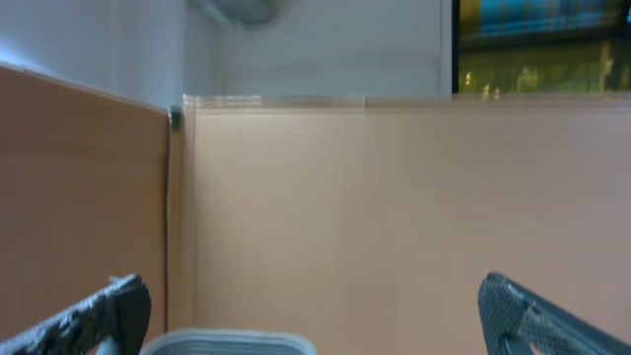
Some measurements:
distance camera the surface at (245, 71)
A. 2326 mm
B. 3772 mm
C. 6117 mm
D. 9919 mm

A

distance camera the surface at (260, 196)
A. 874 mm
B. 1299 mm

A

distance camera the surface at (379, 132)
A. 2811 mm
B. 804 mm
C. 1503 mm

B

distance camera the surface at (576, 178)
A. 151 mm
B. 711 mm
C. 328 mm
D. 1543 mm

B

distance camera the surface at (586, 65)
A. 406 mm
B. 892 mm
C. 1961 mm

C

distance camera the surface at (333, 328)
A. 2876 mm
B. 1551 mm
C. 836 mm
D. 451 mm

C

